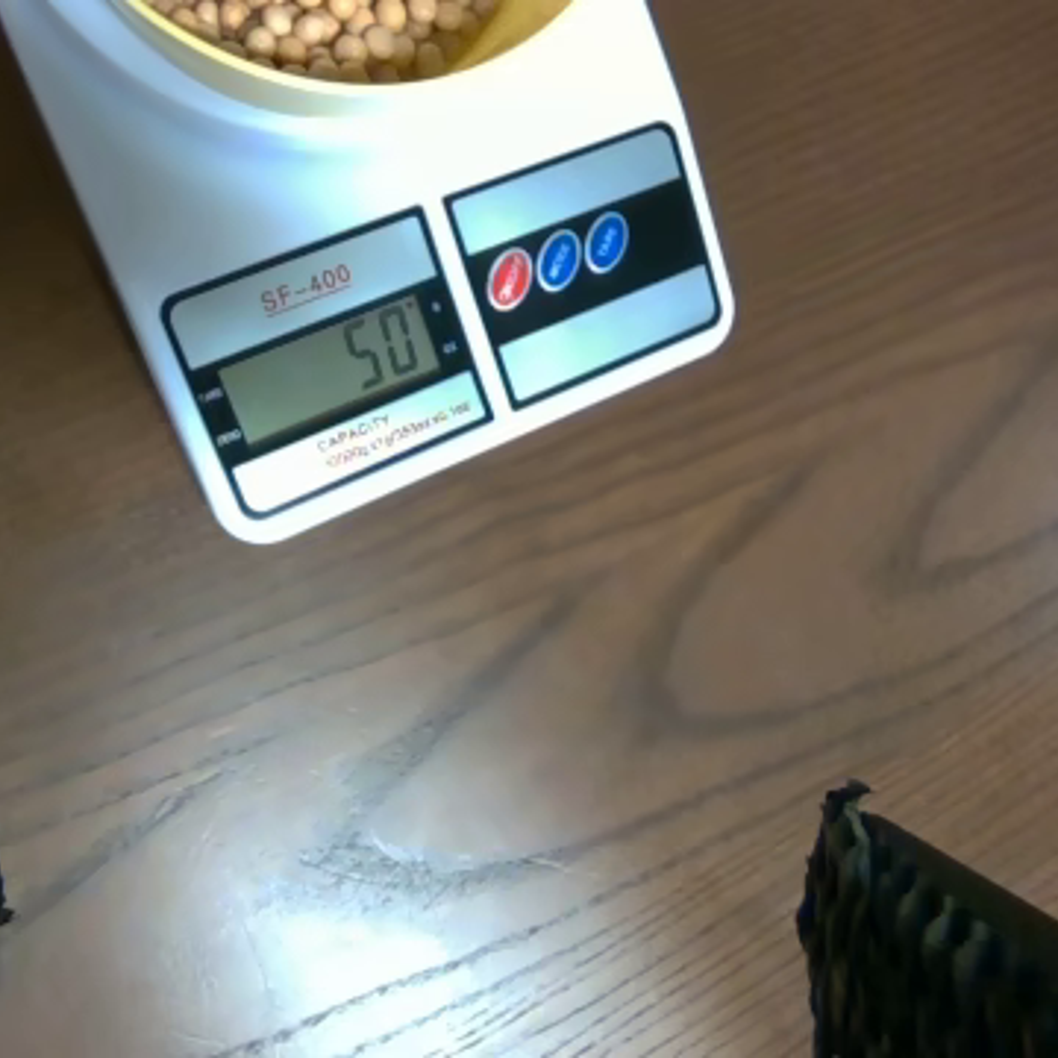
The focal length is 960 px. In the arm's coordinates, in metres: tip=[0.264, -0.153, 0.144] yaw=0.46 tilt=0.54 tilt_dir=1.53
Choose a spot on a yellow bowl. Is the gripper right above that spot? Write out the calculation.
Yellow bowl: at (292, 92)
Spot straight below the gripper: (237, 669)
Gap right in the image: about 0.002 m
Gap up in the image: about 0.116 m
Image right, in the arm's axes = (cos(yaw), sin(yaw)) = (cos(0.46), sin(0.46)) = (0.896, 0.444)
Image up, in the arm's axes = (-sin(yaw), cos(yaw)) = (-0.444, 0.896)
Move = gap right * image right + gap up * image up = 0.002 * (0.896, 0.444) + 0.116 * (-0.444, 0.896) = (-0.050, 0.105) m
New position = tip + move = (0.264, -0.153) + (-0.050, 0.105) = (0.214, -0.048) m
Distance to move = sqrt((-0.050)^2 + 0.105^2) = 0.116 m
Lined up (within 0.02 m)? 0.116 >= 0.02, so no
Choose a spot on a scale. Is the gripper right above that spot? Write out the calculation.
Scale: at (415, 263)
Spot straight below the gripper: (237, 669)
Gap right in the image: about 0.039 m
Gap up in the image: about 0.100 m
Image right, in the arm's axes = (cos(yaw), sin(yaw)) = (cos(0.46), sin(0.46)) = (0.896, 0.444)
Image up, in the arm's axes = (-sin(yaw), cos(yaw)) = (-0.444, 0.896)
Move = gap right * image right + gap up * image up = 0.039 * (0.896, 0.444) + 0.100 * (-0.444, 0.896) = (-0.009, 0.107) m
New position = tip + move = (0.264, -0.153) + (-0.009, 0.107) = (0.255, -0.046) m
Distance to move = sqrt((-0.009)^2 + 0.107^2) = 0.107 m
Lined up (within 0.02 m)? 0.107 >= 0.02, so no
